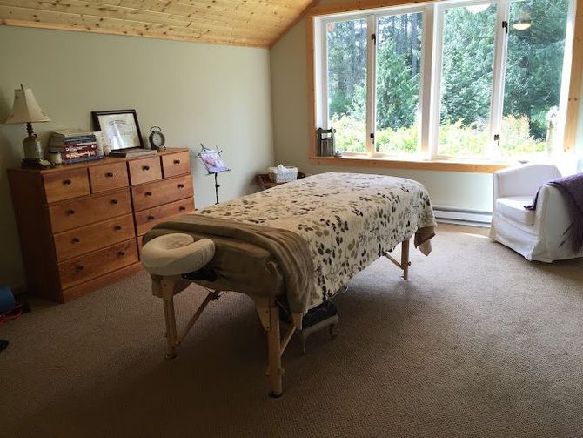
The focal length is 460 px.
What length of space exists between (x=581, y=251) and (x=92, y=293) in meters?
3.67

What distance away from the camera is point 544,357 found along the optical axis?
2.33 m

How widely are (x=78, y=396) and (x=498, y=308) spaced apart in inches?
94.5

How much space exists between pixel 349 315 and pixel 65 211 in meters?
1.97

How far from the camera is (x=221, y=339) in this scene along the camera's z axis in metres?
2.61

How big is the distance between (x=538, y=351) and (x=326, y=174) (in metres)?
1.80

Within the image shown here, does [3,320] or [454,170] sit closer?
[3,320]

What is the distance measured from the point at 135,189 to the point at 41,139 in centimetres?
72

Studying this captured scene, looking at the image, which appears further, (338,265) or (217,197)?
(217,197)

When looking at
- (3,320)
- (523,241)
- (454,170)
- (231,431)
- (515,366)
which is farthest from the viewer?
(454,170)

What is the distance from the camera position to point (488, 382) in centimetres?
215

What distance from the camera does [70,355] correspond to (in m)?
2.50

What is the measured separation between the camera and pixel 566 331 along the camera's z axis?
2576mm

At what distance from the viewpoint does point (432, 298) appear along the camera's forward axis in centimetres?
305

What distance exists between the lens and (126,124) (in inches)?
152

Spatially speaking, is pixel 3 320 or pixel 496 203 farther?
pixel 496 203

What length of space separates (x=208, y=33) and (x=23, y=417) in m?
3.67

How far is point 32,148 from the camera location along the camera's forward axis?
3016 mm

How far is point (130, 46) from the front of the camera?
3844mm

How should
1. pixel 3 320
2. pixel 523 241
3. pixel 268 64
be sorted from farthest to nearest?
pixel 268 64 > pixel 523 241 > pixel 3 320

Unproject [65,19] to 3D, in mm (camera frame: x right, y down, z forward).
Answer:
(-1599, -1411, 3268)

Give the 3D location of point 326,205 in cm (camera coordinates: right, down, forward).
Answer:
(19, -7, 249)

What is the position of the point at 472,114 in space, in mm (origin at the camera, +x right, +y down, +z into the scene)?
(1791, -1036, 4578)
